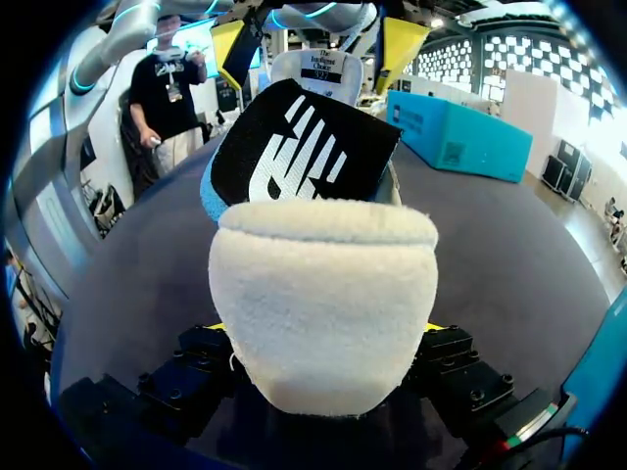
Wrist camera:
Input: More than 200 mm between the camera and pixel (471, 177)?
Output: Yes
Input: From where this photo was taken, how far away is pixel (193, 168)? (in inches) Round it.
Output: 16
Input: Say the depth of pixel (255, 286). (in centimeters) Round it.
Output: 5
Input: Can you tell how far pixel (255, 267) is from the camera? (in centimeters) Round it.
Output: 5
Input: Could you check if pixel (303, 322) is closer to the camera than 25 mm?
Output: No
